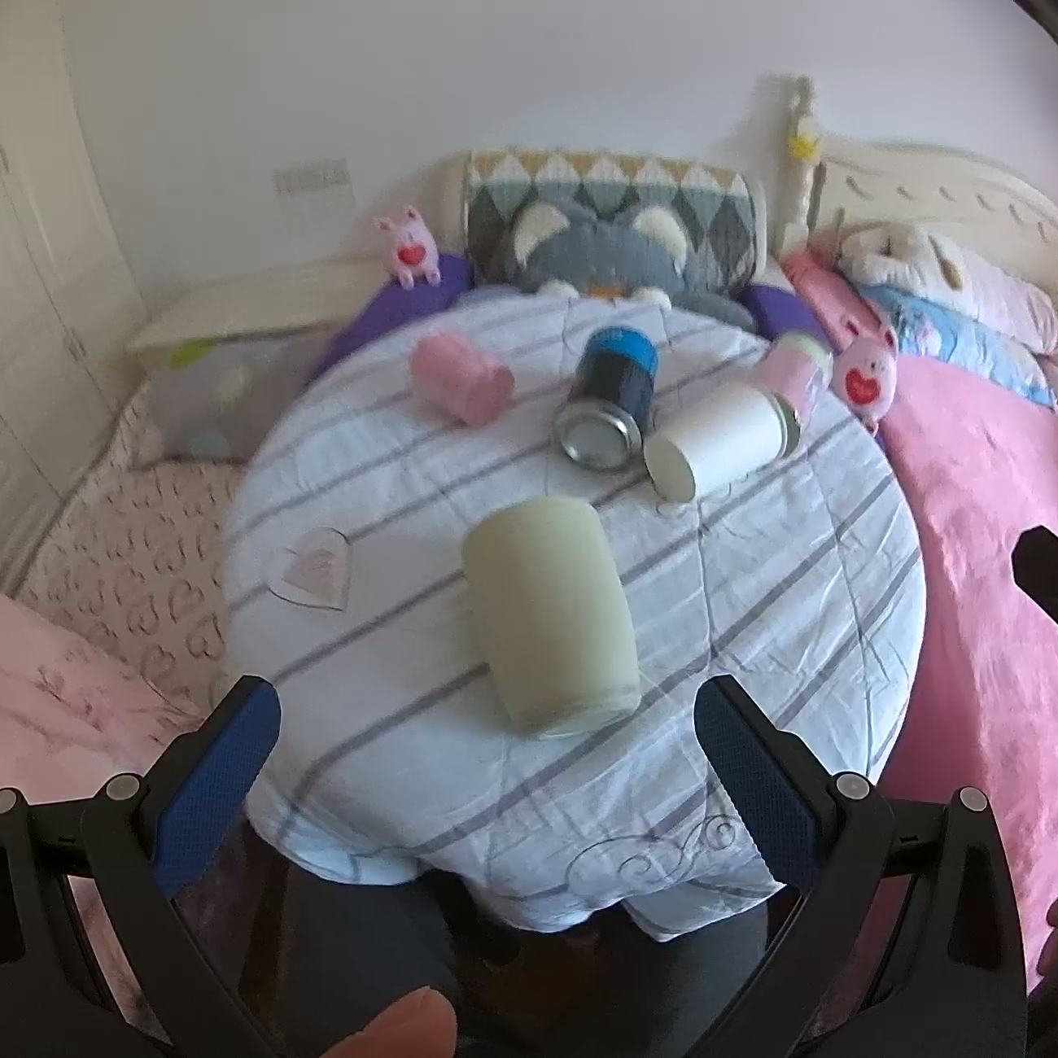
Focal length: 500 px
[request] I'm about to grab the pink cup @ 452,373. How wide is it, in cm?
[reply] 5.4 centimeters
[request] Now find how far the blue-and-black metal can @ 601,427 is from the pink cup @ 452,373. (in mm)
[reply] 123 millimeters
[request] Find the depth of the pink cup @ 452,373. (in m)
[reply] 0.370 meters
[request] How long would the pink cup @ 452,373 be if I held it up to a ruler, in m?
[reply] 0.086 meters
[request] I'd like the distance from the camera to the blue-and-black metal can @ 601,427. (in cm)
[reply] 32.8 centimeters
